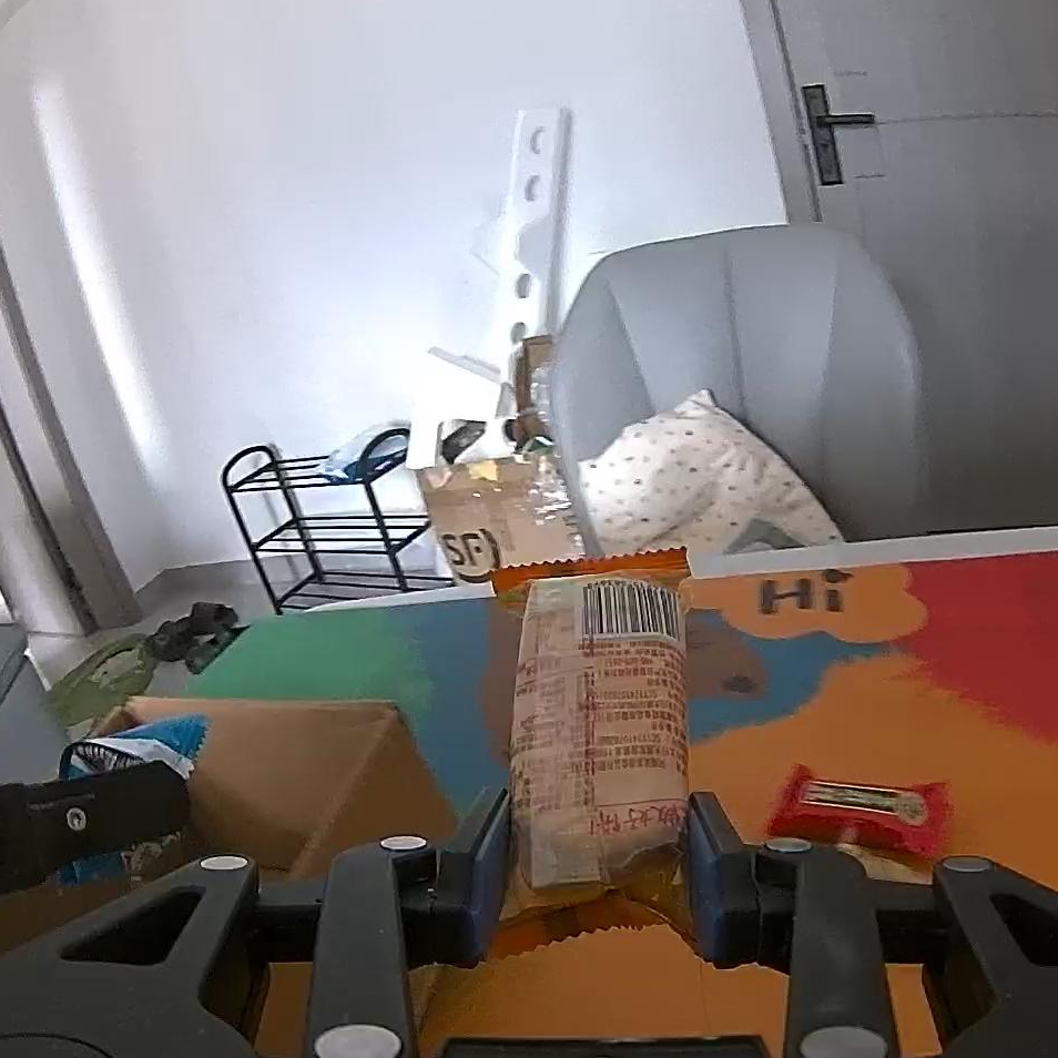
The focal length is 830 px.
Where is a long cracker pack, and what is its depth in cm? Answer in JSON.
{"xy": [597, 722], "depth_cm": 14.0}
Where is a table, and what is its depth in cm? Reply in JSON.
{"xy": [1024, 766], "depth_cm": 32.9}
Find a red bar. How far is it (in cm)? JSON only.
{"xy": [863, 805], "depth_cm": 31.2}
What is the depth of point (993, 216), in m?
1.57
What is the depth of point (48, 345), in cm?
229.3
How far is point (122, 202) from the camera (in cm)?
208.6
